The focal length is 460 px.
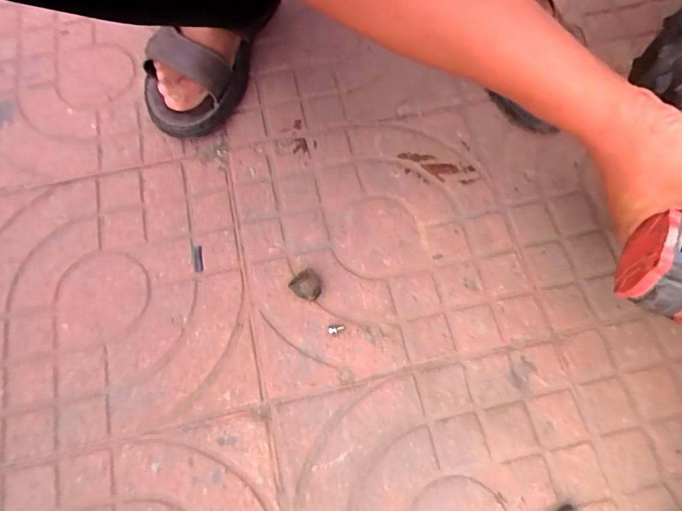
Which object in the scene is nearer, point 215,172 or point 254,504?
point 254,504

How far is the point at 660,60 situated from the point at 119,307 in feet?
1.770

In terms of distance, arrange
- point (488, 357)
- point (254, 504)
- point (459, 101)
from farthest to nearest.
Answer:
point (459, 101), point (488, 357), point (254, 504)

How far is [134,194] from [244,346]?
0.230 m

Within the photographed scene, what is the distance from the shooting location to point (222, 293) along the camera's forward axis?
0.490m

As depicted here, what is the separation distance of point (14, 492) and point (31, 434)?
50 mm

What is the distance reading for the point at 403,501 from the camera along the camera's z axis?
1.370 ft

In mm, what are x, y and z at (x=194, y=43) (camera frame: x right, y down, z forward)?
(-173, -250, 544)

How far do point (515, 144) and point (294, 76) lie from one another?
29.2 cm

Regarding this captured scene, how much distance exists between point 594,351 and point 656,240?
0.219 m

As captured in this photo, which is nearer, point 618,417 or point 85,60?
point 618,417

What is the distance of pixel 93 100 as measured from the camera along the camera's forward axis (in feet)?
1.966

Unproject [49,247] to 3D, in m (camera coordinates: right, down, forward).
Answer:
(-0.337, -0.010, 0.531)

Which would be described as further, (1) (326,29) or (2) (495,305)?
(1) (326,29)

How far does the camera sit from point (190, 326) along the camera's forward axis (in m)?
0.481

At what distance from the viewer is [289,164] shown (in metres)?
0.551

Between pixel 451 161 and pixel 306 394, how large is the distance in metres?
0.314

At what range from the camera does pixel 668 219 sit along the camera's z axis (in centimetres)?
28.4

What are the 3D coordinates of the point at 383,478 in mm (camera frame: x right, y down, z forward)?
(39, 205, 423)

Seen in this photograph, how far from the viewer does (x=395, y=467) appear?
0.427m

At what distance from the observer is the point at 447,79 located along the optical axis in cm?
58.4

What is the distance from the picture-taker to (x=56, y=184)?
56.9cm

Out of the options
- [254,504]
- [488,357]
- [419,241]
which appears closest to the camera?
[254,504]
